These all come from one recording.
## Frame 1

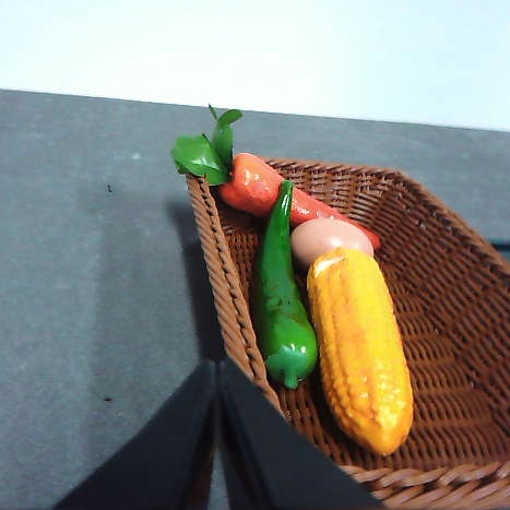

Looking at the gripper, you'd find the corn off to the right in this shot.
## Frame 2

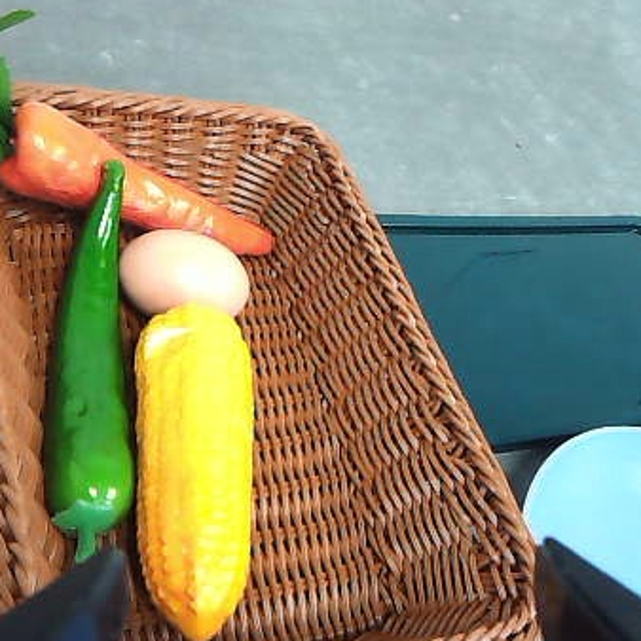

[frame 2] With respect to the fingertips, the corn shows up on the left side of the frame.
